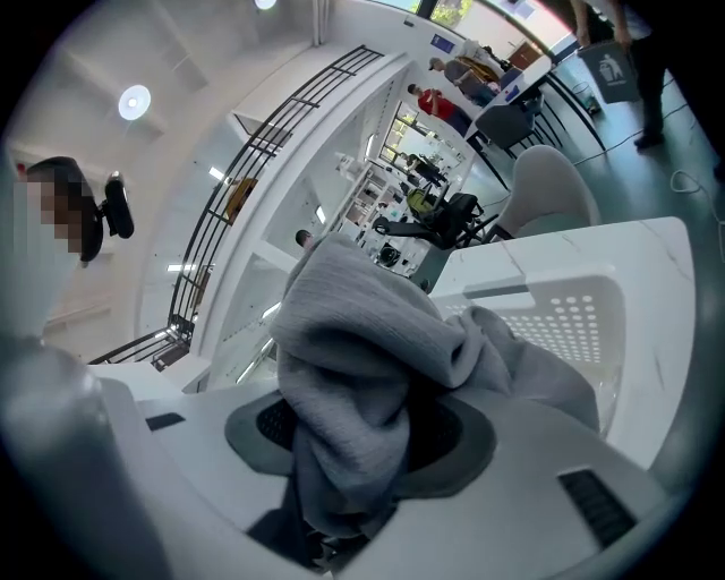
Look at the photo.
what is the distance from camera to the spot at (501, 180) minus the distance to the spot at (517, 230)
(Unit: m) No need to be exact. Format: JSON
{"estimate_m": 0.8}

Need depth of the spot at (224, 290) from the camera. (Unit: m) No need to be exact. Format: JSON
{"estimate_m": 2.4}

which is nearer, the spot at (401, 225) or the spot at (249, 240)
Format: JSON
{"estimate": "spot at (401, 225)"}

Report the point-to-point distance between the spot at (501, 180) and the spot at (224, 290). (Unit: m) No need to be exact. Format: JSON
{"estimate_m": 4.1}

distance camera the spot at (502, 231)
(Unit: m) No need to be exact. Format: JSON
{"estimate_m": 0.7}

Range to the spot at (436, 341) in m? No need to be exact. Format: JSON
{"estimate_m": 0.1}

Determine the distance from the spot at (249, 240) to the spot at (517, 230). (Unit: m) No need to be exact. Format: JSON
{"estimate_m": 3.0}

